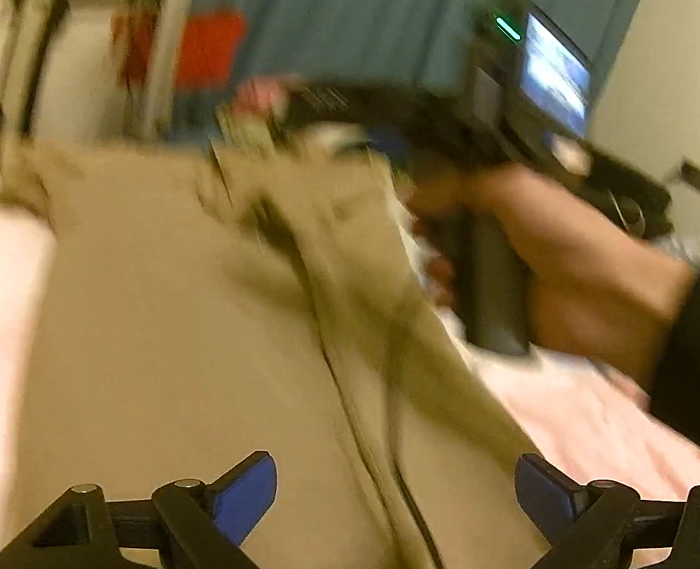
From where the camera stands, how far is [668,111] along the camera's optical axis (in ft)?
5.087

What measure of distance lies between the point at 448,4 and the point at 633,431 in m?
1.606

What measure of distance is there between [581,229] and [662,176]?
6.155ft

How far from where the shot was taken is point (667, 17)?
4.870ft

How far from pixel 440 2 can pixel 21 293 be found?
1.653m

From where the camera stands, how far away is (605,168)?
5.482 ft

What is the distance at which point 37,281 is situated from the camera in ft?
1.106

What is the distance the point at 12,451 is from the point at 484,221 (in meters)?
0.293

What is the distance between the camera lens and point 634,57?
1.685m

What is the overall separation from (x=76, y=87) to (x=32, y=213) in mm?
1219

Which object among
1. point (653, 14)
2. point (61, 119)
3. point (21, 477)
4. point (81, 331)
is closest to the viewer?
point (21, 477)

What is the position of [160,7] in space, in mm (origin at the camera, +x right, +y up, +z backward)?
(-453, 658, -904)

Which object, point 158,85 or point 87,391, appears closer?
point 87,391

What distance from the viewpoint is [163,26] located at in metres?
0.905

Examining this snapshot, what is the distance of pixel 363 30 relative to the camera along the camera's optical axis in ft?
4.845

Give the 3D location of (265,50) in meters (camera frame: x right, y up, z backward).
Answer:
(-0.292, 0.777, -1.408)

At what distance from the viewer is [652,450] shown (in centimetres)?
36.5

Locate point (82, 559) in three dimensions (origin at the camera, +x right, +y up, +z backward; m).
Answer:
(-0.047, -0.044, -0.060)

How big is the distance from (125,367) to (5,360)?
0.094 m

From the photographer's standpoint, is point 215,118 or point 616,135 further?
point 616,135

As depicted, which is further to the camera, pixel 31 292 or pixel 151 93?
pixel 151 93

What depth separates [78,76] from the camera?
1.273m

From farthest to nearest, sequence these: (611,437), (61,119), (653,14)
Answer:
(653,14), (61,119), (611,437)
